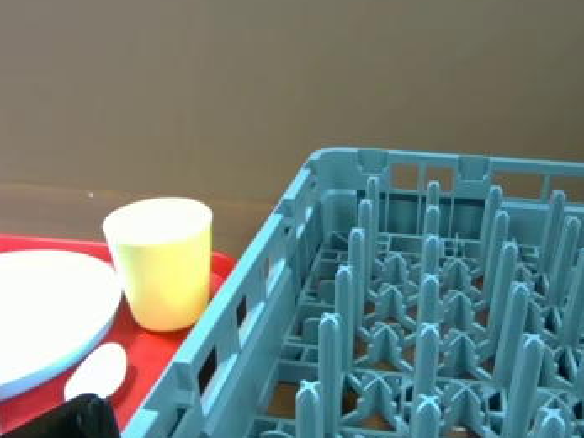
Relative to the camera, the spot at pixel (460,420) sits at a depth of 312 millimetres.
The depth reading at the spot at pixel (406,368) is 350 millimetres.
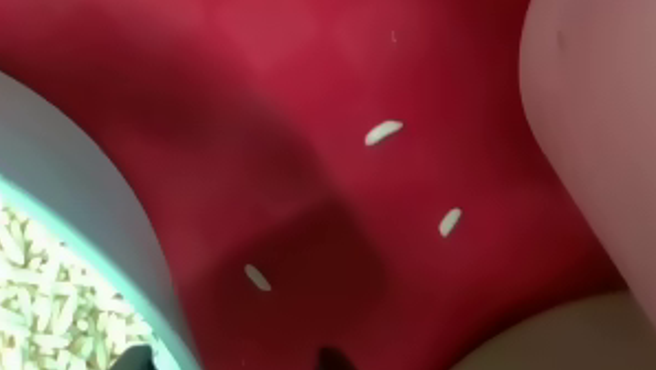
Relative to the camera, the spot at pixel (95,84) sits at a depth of 106 millimetres.
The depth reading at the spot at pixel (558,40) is 96 millimetres.
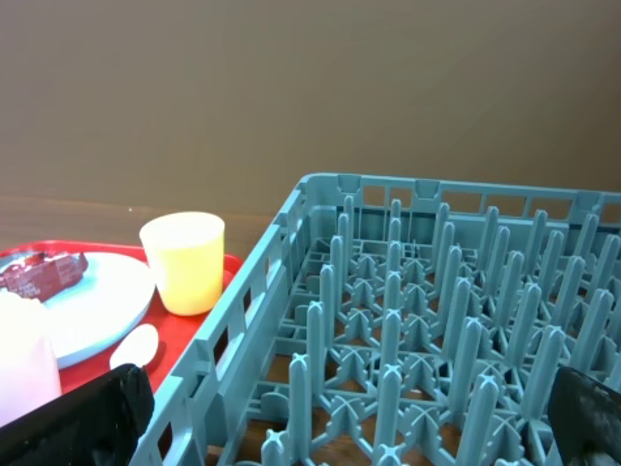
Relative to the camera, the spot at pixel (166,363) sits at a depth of 358 millimetres.
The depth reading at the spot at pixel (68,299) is 443 millimetres.
